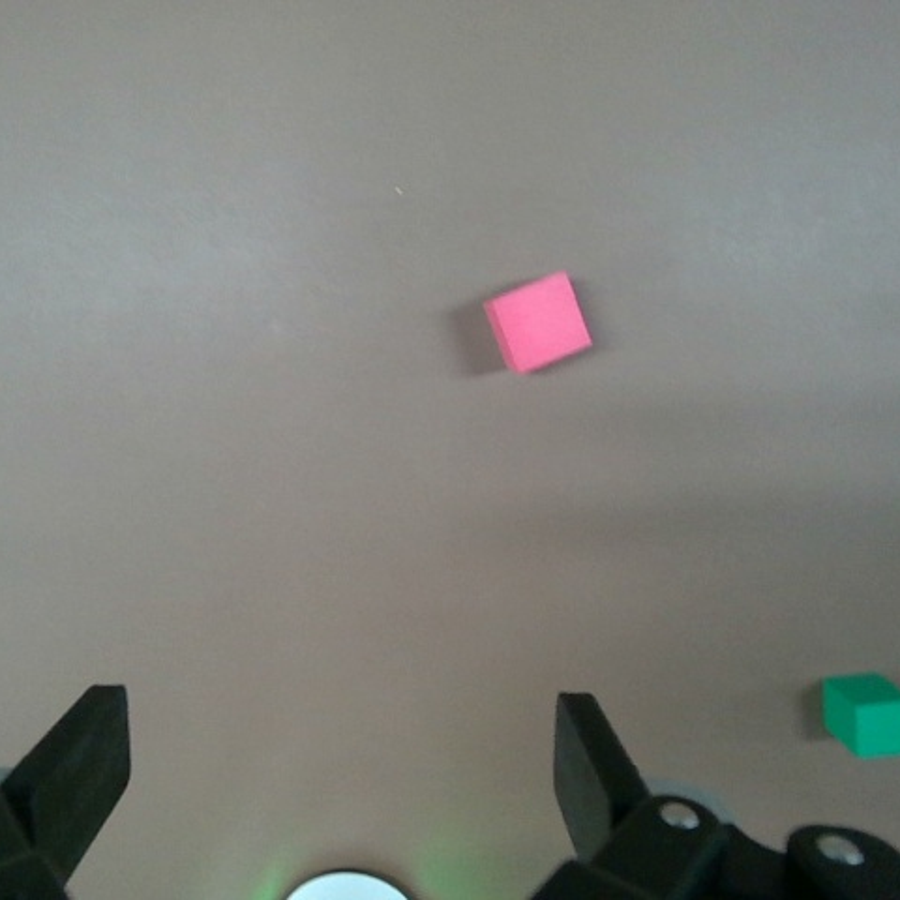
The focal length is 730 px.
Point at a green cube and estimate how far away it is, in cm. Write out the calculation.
Pixel: (867, 711)
Edges: (870, 674), (870, 756)
Size in pixels = 756 - 674 = 82 px
Actual size ~ 7.2 cm
Depth = focal length * actual size / size in pixels = 730 * 7.2 / 82 = 64.1 cm
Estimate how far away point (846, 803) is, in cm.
68.1
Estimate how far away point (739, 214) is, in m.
0.585
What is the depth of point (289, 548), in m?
0.647
